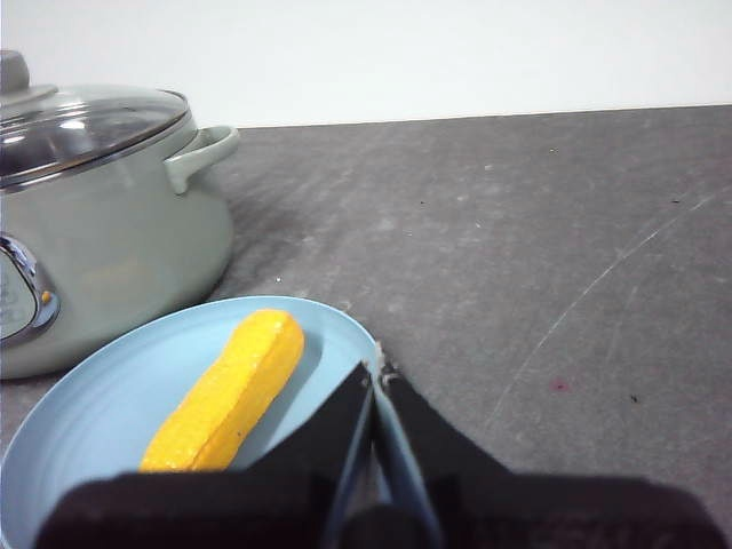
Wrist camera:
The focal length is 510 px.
[request] What's the distance from my viewpoint to the corn at (230, 395) in centimetres? Answer in a sentence.
[reply] Measured from the camera, the corn at (230, 395) is 26.4 cm away.
[request] Depth of the plate at (93, 413) from the viewer in centimetres? Answer in a sentence.
[reply] From the lens, the plate at (93, 413) is about 30.4 cm away.
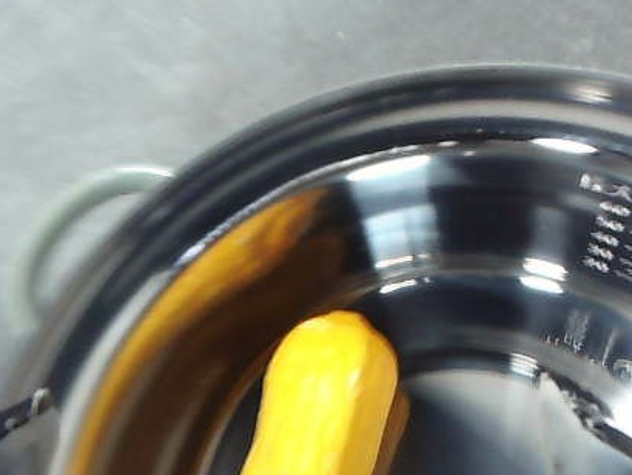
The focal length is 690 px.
[request] What's the distance from my viewpoint to the yellow corn at (315, 466) in centimetres? Answer in a sentence.
[reply] Measured from the camera, the yellow corn at (315, 466) is 20.7 cm away.
[request] Depth of pixel (142, 440) from the viewer in centimetres? Answer in a sentence.
[reply] From the lens, pixel (142, 440) is about 20.7 cm away.
